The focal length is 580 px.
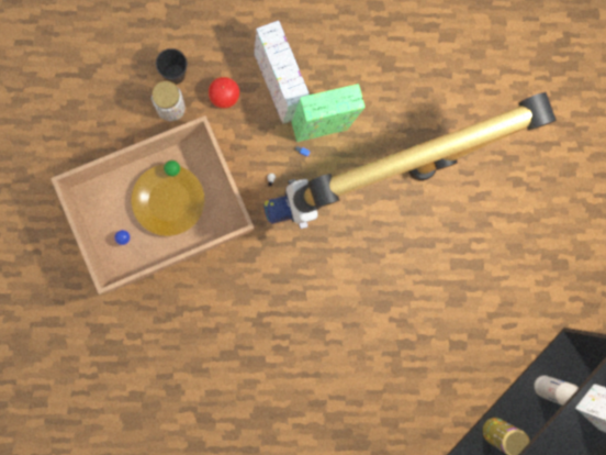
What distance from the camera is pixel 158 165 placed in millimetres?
1480

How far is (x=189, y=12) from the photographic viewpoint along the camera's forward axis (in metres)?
1.55

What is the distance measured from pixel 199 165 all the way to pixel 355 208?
16.92 inches

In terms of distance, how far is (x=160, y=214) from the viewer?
148.8 centimetres

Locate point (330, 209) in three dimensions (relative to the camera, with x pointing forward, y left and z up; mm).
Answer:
(1549, -73, 48)

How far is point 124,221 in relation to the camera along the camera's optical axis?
1.48 meters

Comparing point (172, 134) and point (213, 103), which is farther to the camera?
point (213, 103)

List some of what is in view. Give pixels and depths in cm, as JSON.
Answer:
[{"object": "box", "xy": [279, 69], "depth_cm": 139.5}, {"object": "cup", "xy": [171, 65], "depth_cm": 152.7}, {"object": "jar", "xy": [168, 100], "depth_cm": 140.1}]

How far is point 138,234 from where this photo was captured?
148.2 cm

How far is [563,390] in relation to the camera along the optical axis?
1438mm

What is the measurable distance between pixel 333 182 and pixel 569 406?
2.384 ft

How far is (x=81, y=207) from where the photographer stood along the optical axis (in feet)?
4.82

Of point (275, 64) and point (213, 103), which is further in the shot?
point (213, 103)

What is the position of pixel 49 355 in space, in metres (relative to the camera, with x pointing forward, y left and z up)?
(1.434, 0.642, -0.324)

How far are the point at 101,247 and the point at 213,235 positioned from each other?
290 mm

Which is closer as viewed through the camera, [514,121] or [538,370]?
[514,121]

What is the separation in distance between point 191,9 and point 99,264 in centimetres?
72.4

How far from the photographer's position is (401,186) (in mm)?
1576
